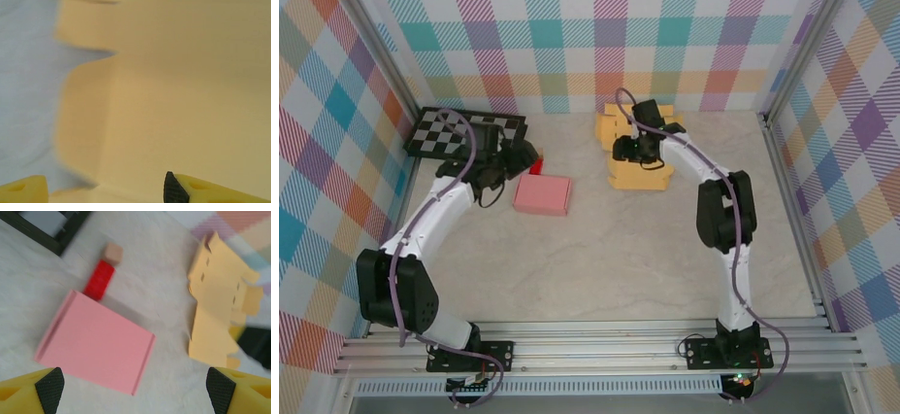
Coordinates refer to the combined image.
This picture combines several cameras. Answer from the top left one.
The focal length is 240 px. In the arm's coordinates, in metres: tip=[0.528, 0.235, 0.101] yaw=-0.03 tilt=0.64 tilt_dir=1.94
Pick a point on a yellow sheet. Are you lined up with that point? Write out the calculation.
Yellow sheet: pixel (183, 73)
Where the gripper would land, going straight down: (137, 160)
Gap right in the image ≈ 0.034 m
Gap up in the image ≈ 0.059 m
Image right, in the arm's axes = (cos(yaw), sin(yaw)) = (cos(-0.03), sin(-0.03)) = (1.000, -0.030)
Image up, in the arm's axes = (-sin(yaw), cos(yaw)) = (0.030, 1.000)
Move = gap right · image right + gap up · image up = 0.034 · (1.000, -0.030) + 0.059 · (0.030, 1.000) = (0.036, 0.058) m
New position = tip + move = (0.528, 0.235) + (0.036, 0.058) = (0.564, 0.293) m
Distance to move = √(0.036² + 0.058²) = 0.068 m
Lined up (within 0.02 m)? 0.068 ≥ 0.02, so no
